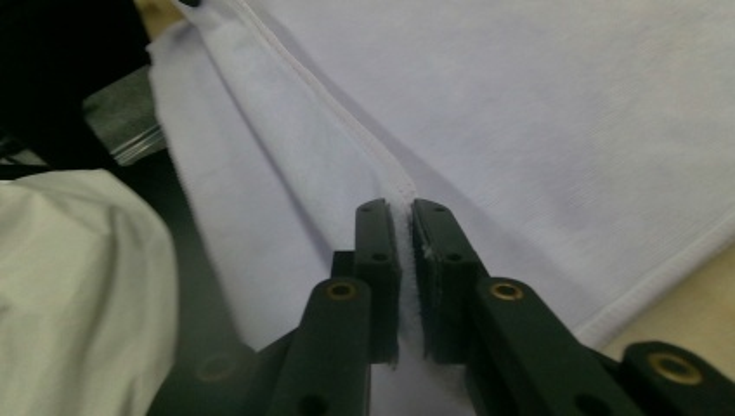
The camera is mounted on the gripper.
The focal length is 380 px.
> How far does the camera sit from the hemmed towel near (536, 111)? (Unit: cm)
17.1 centimetres
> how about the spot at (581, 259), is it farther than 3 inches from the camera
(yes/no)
yes
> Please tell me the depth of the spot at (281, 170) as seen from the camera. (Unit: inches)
6.8 inches
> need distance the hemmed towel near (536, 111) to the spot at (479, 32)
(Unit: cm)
7.2 centimetres
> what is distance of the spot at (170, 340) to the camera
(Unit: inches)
8.9 inches
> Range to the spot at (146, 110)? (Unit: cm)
148.6 centimetres
